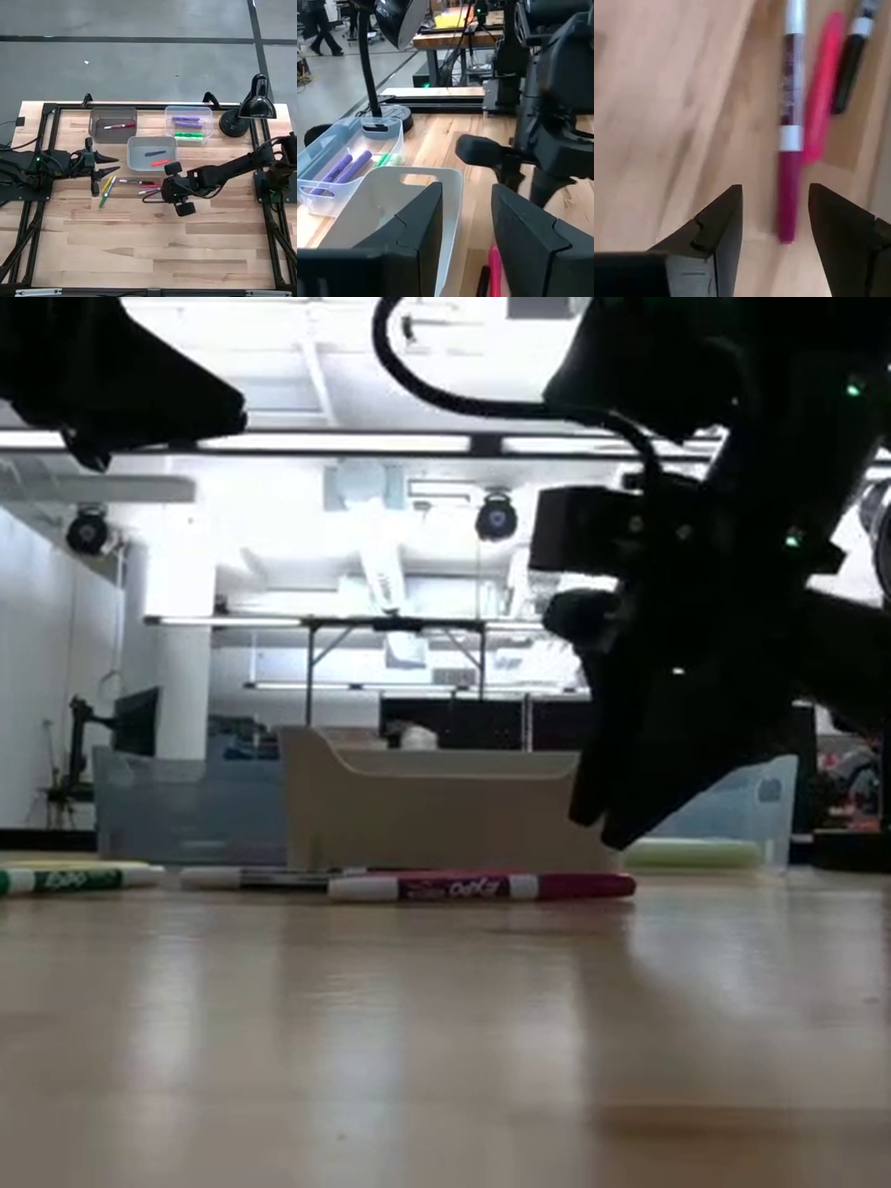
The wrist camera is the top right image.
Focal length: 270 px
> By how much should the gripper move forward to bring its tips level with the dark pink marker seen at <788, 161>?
That'd be 2.9 cm.
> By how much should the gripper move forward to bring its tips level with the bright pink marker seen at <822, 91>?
That'd be 5.2 cm.
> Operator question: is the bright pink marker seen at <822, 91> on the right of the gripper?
Yes.
